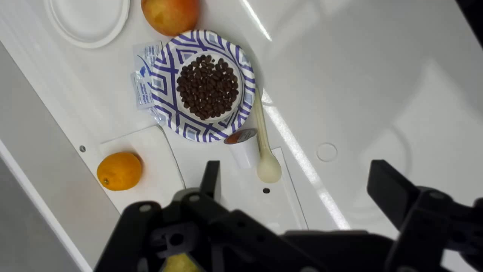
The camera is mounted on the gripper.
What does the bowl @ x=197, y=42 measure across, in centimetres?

15.3 cm.

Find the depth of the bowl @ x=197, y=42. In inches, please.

14.9 in.

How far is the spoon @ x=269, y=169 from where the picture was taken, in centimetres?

41.0 cm.

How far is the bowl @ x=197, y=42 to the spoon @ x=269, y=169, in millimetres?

206 mm.

